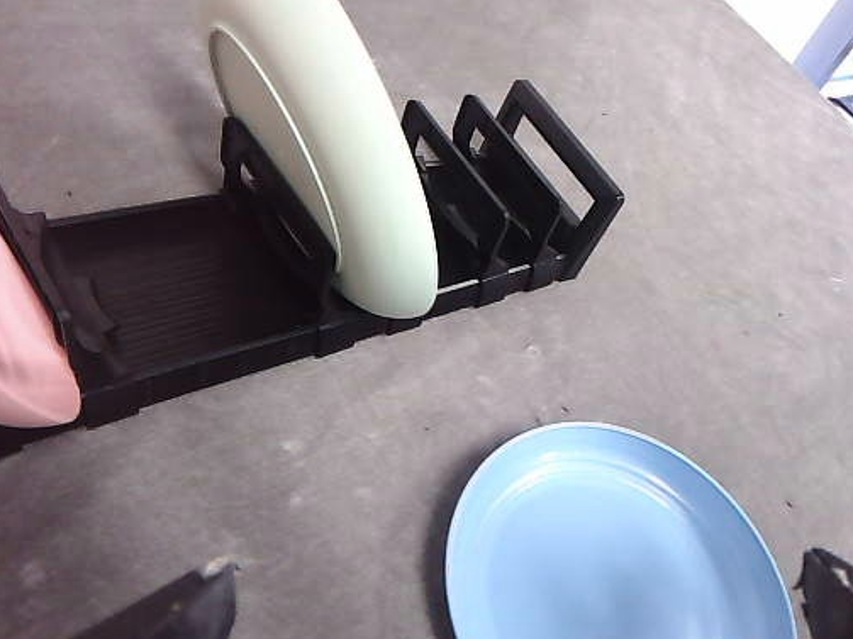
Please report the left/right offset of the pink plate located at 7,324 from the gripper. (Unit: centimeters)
left 23.0 centimeters
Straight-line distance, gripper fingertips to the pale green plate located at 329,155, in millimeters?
243 millimeters
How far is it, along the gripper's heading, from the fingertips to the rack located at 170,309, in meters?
0.295 meters
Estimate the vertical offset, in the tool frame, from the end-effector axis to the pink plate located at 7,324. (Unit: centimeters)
down 2.2 centimeters
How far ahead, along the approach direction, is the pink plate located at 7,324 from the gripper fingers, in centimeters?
22.9 centimeters
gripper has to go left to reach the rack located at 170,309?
yep
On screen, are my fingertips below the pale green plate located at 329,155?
yep
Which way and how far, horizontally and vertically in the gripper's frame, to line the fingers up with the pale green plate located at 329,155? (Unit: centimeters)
left 7.9 centimeters, up 5.1 centimeters
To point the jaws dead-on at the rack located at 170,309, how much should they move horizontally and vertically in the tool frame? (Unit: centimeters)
left 18.7 centimeters, down 3.1 centimeters
